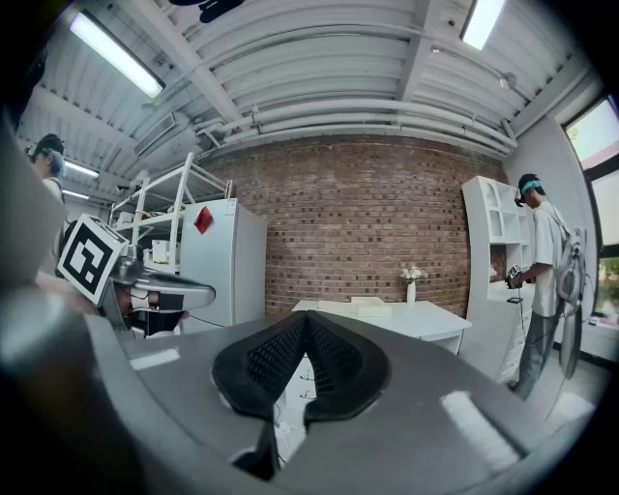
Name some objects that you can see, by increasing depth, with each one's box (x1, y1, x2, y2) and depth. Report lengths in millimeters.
- white refrigerator: [180, 198, 267, 334]; 839 mm
- white tray: [351, 297, 392, 317]; 927 mm
- white flower vase: [407, 281, 416, 306]; 1092 mm

